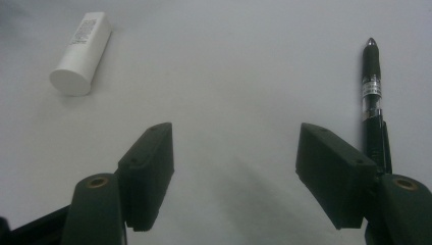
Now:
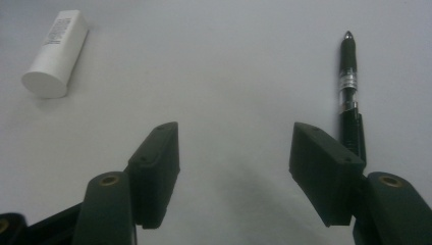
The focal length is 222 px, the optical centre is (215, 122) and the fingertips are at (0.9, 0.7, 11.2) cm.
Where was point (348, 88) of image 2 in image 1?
[372, 94]
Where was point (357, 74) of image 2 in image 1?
[381, 80]
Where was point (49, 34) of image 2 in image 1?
[76, 34]
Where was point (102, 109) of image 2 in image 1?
[123, 108]
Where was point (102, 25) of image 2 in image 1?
[125, 26]
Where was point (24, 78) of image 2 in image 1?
[52, 75]
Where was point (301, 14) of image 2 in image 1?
[321, 21]
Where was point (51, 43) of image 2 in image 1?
[77, 43]
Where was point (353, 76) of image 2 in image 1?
[376, 82]
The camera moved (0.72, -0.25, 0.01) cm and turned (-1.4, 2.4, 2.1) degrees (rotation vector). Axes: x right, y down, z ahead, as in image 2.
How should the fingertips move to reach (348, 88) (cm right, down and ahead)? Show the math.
In image 1: (372, 94)
Lens distortion: small
Corrected for the turn = (372, 94) rotated by (1.4, -2.4, -2.1) degrees = (358, 84)
Shift in x = 358 - 348 = 10 px
Pixels from centre = 358 - 215 = 143 px
Depth = (focal length * move right - pixels from centre * move ahead) / shift = (222 * 0.72 - 143 * 0.01) / 10 = (159.84 - 1.43) / 10 = 158.41 / 10 = 15.8 cm
Right of the camera = (x - centre x) * depth / focal length = (348 - 215) * 15.8 / 222 = 9.5 cm
Down from the camera = (y - centre y) * depth / focal length = (88 - 122) * 15.8 / 222 = -2.4 cm
Offset = (right, down, depth) - fingertips = (9.5, -2.4, 15.8) - (0.9, 0.7, 11.2) = (8.6, -3.1, 4.6) cm
Between the fingers? no
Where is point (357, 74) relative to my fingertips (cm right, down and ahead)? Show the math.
In image 1: (381, 80)
Lens distortion: small
Corrected for the turn = (381, 80) rotated by (1.4, -2.4, -2.1) degrees = (366, 70)
Shift in x = 366 - 357 = 9 px, too small to triangulate
Estimated depth ≈ 16.9 cm
Right of the camera = (x - centre x) * depth / focal length = (357 - 215) * 16.9 / 222 = 10.8 cm
Down from the camera = (y - centre y) * depth / focal length = (74 - 122) * 16.9 / 222 = -3.7 cm
Offset = (right, down, depth) - fingertips = (10.8, -3.7, 16.9) - (0.9, 0.7, 11.2) = (9.9, -4.4, 5.7) cm
Between the fingers? no
